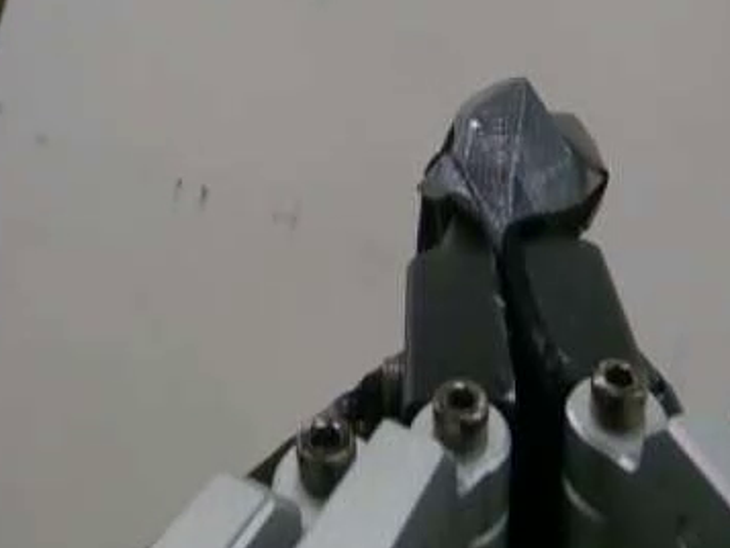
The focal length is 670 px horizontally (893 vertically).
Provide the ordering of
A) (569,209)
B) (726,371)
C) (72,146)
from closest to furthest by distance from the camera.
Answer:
1. (569,209)
2. (726,371)
3. (72,146)

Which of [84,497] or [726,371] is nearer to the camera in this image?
[726,371]

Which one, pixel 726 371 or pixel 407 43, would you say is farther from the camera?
pixel 407 43

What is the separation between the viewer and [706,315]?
1.604 feet

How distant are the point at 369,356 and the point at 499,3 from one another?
266 mm

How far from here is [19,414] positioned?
0.702 meters

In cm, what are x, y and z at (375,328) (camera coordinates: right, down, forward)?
(1.0, 3.4, 58.3)

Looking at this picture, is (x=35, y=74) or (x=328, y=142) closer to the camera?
(x=328, y=142)

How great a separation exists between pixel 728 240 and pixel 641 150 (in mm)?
86

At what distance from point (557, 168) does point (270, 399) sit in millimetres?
502

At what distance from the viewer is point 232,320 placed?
25.00 inches

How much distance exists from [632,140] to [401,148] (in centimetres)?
20.1

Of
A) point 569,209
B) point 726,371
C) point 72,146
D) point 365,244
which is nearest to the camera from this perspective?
point 569,209

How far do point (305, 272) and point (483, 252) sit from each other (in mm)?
498

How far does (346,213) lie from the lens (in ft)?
2.003

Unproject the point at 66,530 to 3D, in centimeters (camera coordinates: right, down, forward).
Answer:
(-27.9, 18.0, 66.1)

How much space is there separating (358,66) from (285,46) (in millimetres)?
83

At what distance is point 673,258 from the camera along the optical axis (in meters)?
0.503

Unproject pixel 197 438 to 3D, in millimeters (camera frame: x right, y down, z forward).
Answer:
(-151, 111, 628)

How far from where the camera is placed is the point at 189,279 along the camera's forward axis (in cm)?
65.9

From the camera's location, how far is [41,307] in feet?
2.344

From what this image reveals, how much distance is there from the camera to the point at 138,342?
667 millimetres

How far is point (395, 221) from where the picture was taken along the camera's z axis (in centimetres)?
59.2
